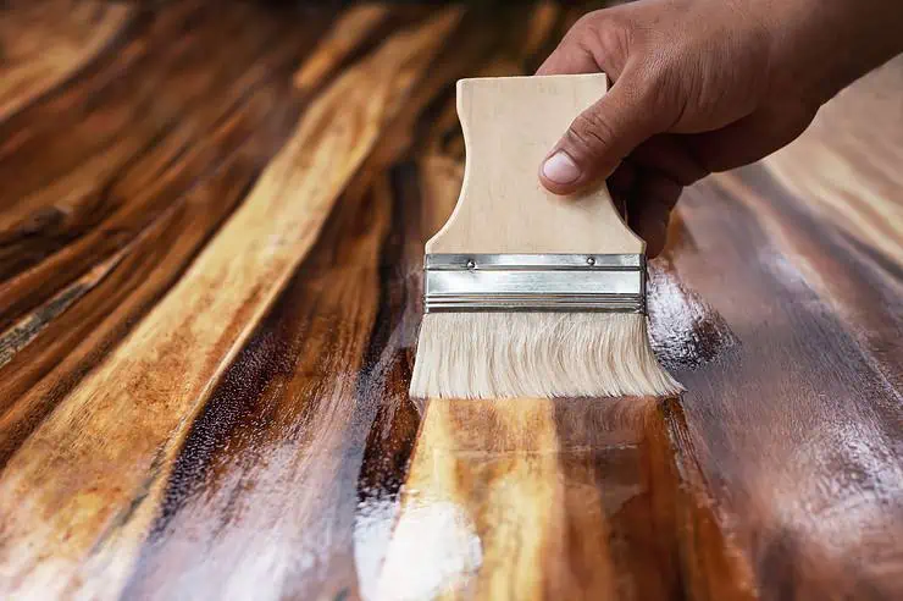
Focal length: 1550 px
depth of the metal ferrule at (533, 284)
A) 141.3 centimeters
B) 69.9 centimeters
B)

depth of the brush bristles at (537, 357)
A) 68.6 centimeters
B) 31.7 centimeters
A)

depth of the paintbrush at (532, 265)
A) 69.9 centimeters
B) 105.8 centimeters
A)

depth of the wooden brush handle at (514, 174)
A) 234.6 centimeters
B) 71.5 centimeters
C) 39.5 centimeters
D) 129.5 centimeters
B)

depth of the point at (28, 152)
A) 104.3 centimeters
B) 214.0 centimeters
A)

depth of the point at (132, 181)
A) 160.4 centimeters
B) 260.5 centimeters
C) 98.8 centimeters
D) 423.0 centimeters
C)

